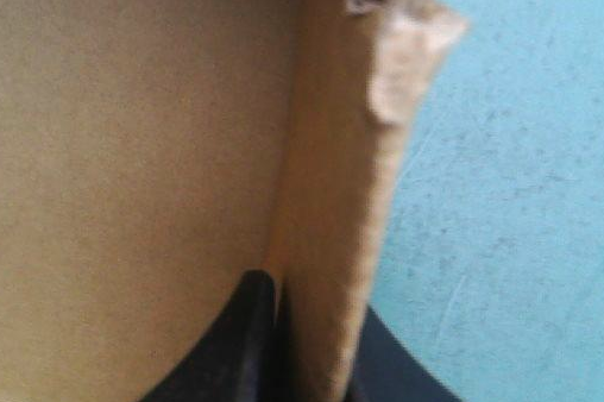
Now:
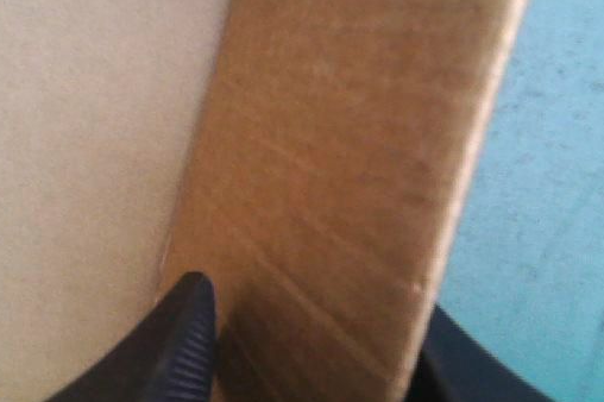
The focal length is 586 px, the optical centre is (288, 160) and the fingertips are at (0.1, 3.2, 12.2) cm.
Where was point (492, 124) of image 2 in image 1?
[520, 200]
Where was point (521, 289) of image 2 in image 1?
[548, 345]
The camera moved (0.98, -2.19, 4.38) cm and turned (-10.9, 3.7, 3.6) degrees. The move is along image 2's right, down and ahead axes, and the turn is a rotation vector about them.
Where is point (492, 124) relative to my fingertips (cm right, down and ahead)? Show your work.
Same point in image 1: (520, 200)
Lens distortion: small
With the camera's turn undone = (520, 200) rotated by (10.9, -3.7, -3.6) degrees = (477, 75)
Disparity in y = 75 − 124 = -49 px
Pixels from centre = 75 − 160 = -85 px
Depth = (focal length × move down − pixels from centre × move ahead) ÷ disparity = (586 × (-2.19) − (-85) × 4.38) ÷ (-49) = (-1283.34 − (-372.3)) ÷ (-49) = -911.04 ÷ (-49) = 18.6 cm
Right of the camera = (x − centre x) × depth ÷ focal length = (492 − 288) × 18.6 ÷ 586 = 6.5 cm
Down from the camera = (y − centre y) × depth ÷ focal length = (124 − 160) × 18.6 ÷ 586 = -1.1 cm
Offset = (right, down, depth) − fingertips = (6.5, -1.1, 18.6) − (0.1, 3.2, 12.2) = (6.4, -4.3, 6.4) cm
Between the fingers? no
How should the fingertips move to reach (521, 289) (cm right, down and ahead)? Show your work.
Same point in image 1: (548, 345)
Lens distortion: small
With the camera's turn undone = (548, 345) rotated by (10.9, -3.7, -3.6) degrees = (502, 211)
Disparity in y = 211 − 289 = -78 px
Pixels from centre = 211 − 160 = 51 px
Depth = (focal length × move down − pixels from centre × move ahead) ÷ disparity = (586 × (-2.19) − 51 × 4.38) ÷ (-78) = (-1283.34 − 223.38) ÷ (-78) = -1506.72 ÷ (-78) = 19.3 cm
Right of the camera = (x − centre x) × depth ÷ focal length = (521 − 288) × 19.3 ÷ 586 = 7.7 cm
Down from the camera = (y − centre y) × depth ÷ focal length = (289 − 160) × 19.3 ÷ 586 = 4.2 cm
Offset = (right, down, depth) − fingertips = (7.7, 4.2, 19.3) − (0.1, 3.2, 12.2) = (7.6, 1.0, 7.1) cm
Between the fingers? no
